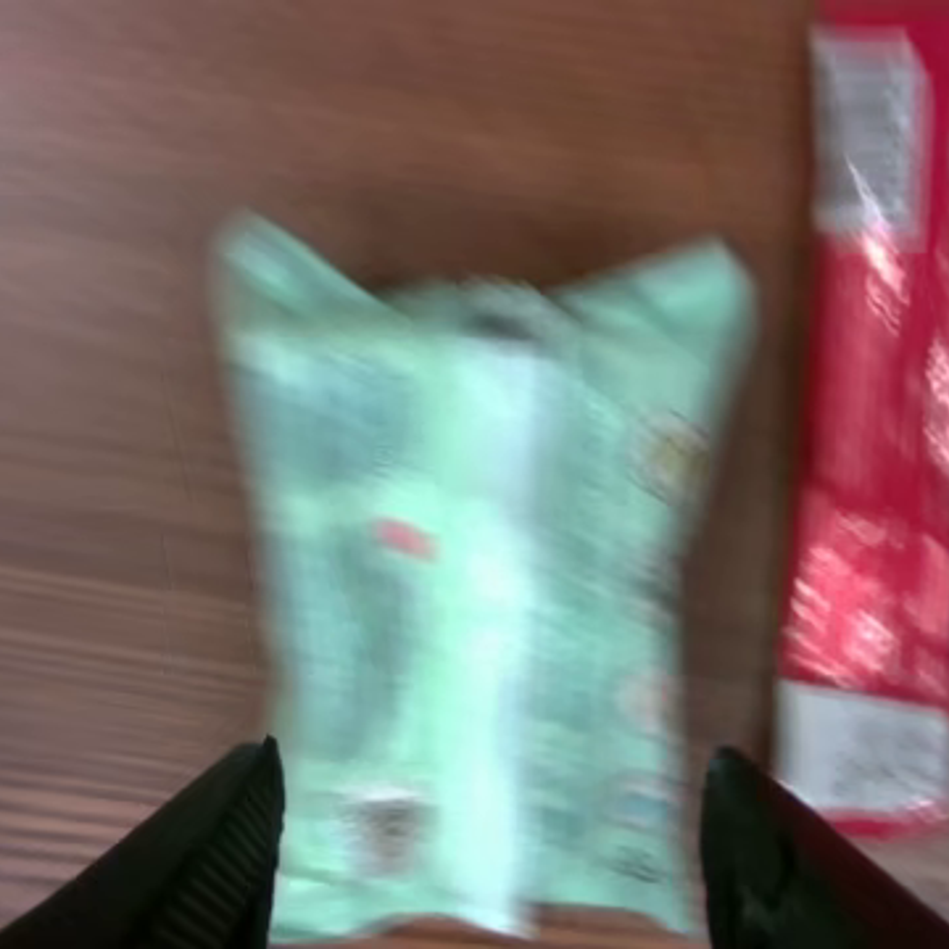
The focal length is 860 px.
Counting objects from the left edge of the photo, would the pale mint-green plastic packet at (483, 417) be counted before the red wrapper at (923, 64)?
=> Yes.
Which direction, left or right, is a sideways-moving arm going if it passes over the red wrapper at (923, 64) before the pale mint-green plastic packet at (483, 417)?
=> Left.
